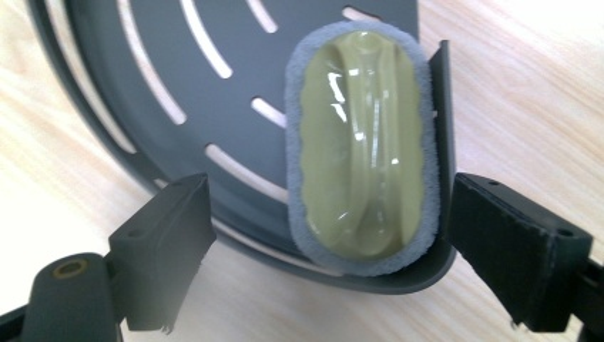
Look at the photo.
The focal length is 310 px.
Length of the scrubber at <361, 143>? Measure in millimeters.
136 millimeters

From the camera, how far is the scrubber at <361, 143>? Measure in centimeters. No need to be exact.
14 centimeters

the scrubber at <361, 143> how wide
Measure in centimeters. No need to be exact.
8 centimeters

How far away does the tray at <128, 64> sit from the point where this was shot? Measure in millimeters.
196 millimeters

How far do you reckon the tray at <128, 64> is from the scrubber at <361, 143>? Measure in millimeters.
158 millimeters

